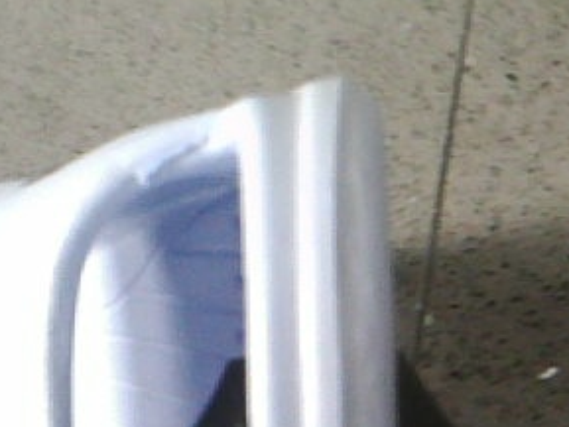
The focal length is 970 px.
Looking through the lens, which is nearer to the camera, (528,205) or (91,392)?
(91,392)

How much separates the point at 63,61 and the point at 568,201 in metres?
0.286

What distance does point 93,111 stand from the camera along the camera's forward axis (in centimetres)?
44.8

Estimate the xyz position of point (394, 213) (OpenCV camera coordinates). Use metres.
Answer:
(0.036, 0.000, 0.316)

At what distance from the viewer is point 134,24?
17.72 inches

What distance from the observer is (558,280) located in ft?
0.892

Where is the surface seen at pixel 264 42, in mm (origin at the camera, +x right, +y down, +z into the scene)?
(-8, -69, 388)

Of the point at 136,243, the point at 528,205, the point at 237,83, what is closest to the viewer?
the point at 136,243

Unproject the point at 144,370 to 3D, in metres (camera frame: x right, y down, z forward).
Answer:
(-0.024, 0.027, 0.168)

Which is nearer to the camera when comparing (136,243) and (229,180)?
(229,180)

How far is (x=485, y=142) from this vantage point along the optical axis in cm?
30.3

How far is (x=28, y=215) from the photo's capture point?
12.4 cm

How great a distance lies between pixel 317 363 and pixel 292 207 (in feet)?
0.047

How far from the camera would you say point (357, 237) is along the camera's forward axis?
0.295 ft

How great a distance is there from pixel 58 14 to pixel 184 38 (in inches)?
4.19

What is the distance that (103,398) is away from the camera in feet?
0.558

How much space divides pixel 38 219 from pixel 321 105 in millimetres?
44

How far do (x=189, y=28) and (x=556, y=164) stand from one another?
0.196 m

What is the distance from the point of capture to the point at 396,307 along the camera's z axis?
0.303 m

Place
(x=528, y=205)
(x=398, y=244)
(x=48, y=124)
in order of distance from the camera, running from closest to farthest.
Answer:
(x=528, y=205), (x=398, y=244), (x=48, y=124)

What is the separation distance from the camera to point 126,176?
11.7 centimetres

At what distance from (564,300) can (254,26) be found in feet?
0.605

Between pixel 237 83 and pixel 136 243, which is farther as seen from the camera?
pixel 237 83
